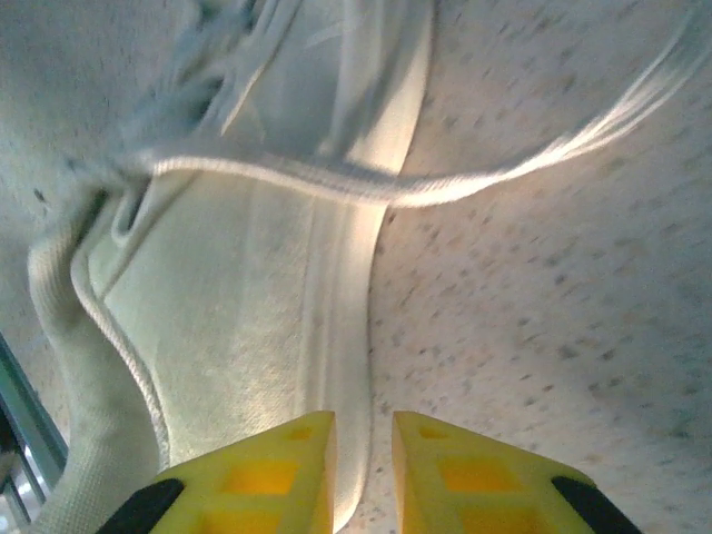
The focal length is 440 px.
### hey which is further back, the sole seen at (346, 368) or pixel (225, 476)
The sole seen at (346, 368).

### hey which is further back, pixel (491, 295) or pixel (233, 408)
Pixel (491, 295).

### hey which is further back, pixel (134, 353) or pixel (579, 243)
Pixel (579, 243).

